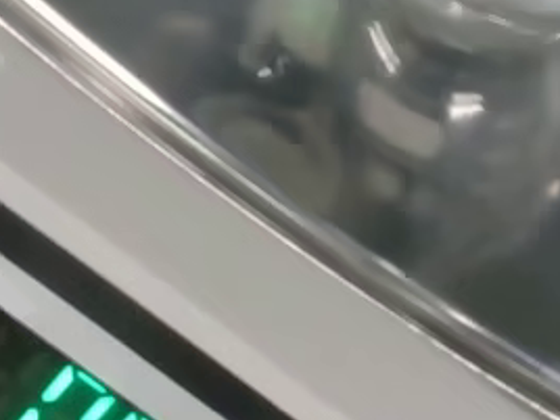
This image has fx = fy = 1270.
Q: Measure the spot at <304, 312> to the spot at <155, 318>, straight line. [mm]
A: 22
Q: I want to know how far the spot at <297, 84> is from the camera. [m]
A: 0.185
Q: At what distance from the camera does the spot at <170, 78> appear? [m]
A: 0.182
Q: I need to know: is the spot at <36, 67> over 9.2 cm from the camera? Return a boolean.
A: true
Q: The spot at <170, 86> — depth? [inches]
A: 7.2
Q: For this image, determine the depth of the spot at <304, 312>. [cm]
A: 18.8
